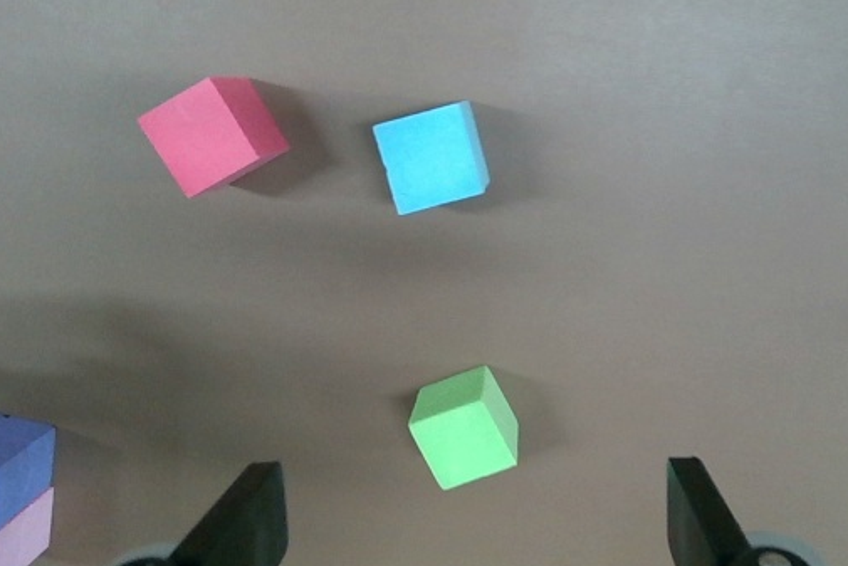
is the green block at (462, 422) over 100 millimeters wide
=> No
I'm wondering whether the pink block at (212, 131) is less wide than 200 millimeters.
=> Yes
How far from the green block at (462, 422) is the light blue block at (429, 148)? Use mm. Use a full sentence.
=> The actual distance between the light blue block at (429, 148) and the green block at (462, 422) is close to 195 millimeters.
